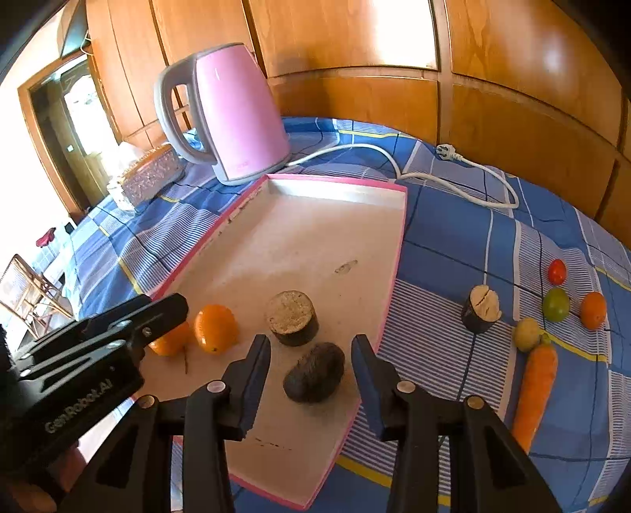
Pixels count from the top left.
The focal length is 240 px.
Q: From this vantage point, how far off is the surface at (x=291, y=193)? [m]
A: 0.309m
Q: What is the depth value of the surface at (x=321, y=368)? [m]
A: 0.136m
Q: The surface at (x=396, y=231) or the surface at (x=332, y=382): which one is farther away from the camera?
A: the surface at (x=396, y=231)
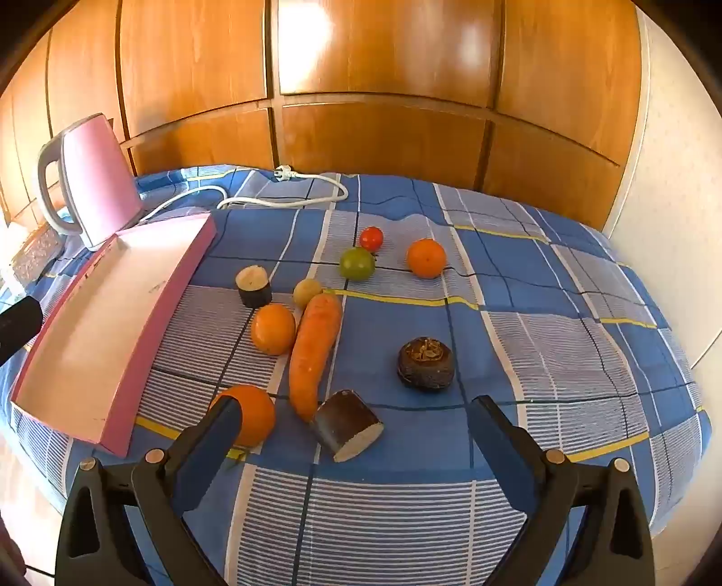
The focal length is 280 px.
Q: From this vantage point, how far off is the surface at (x=267, y=142)? [m]
A: 0.429m
Q: What is the depth value of the surface at (x=433, y=375)? [m]
A: 0.172m
Q: The surface at (x=334, y=427) or the surface at (x=450, y=329): which one is farther away from the camera?
A: the surface at (x=450, y=329)
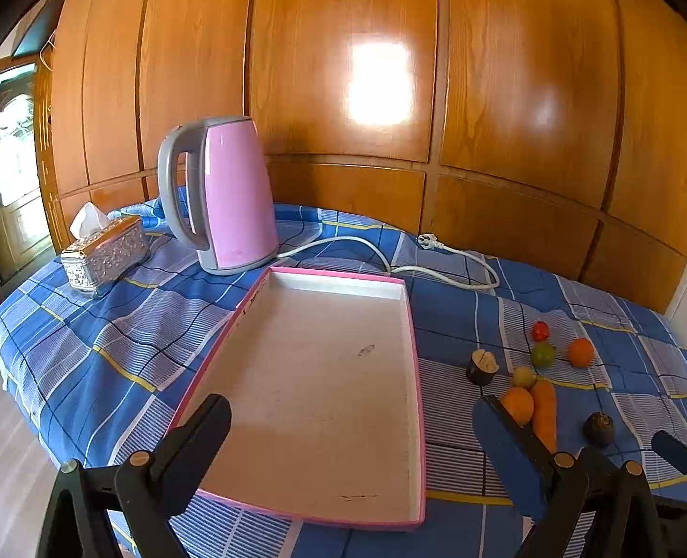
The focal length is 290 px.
Q: From this vantage point, how far off is the surface at (x=149, y=394)? [m]
A: 0.224m
Q: What is the depth value of the surface at (x=392, y=267)? [m]
A: 0.474m
Q: The surface at (x=382, y=377) or the surface at (x=504, y=209): which one is farther away from the camera?
A: the surface at (x=504, y=209)
